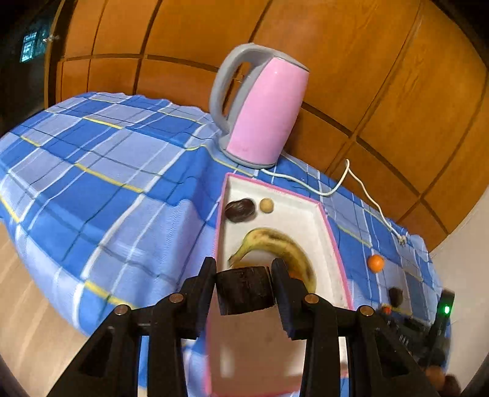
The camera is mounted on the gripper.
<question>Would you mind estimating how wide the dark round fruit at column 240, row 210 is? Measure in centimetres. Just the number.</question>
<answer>3.1</answer>
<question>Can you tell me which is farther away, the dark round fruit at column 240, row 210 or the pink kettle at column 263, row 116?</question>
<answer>pink kettle</answer>
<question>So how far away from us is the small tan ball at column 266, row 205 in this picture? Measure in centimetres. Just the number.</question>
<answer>29.6</answer>
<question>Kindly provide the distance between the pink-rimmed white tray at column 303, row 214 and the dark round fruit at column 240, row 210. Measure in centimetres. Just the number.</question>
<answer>15.4</answer>
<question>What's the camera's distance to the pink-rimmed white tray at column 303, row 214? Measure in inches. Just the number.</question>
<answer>13.5</answer>
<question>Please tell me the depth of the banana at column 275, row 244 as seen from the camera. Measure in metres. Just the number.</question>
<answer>0.240</answer>
